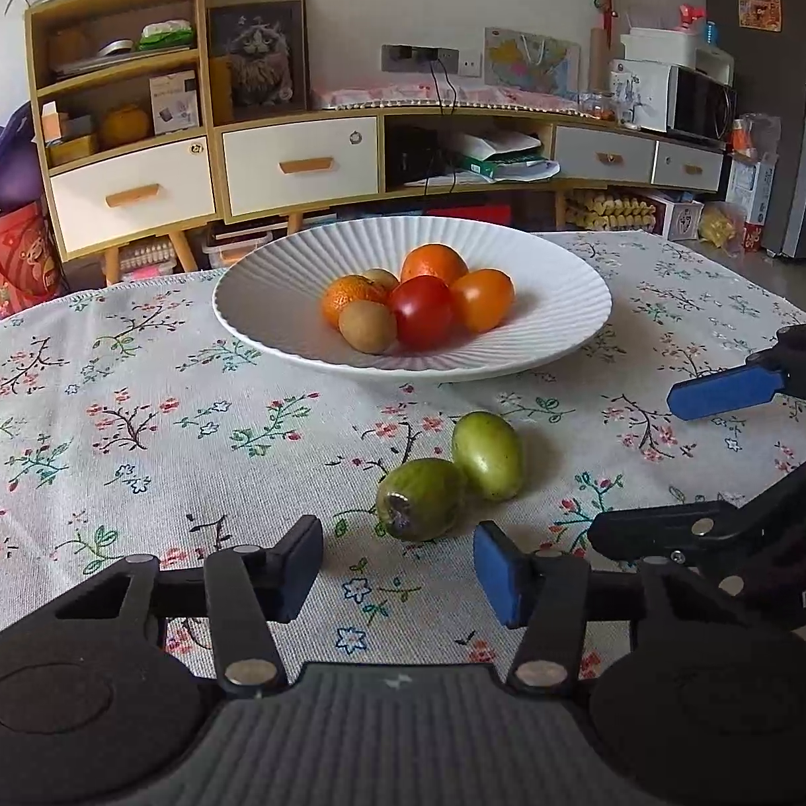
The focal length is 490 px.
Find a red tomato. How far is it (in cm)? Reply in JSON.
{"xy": [421, 302], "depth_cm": 23.7}
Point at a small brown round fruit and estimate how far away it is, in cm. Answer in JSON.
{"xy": [366, 322], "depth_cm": 22.7}
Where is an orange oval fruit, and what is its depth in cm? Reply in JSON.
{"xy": [436, 260], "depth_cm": 26.5}
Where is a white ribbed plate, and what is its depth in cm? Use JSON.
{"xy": [267, 299], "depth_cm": 25.4}
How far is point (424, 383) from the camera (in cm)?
23.7
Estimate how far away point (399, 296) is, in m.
0.24
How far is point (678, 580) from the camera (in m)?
0.08
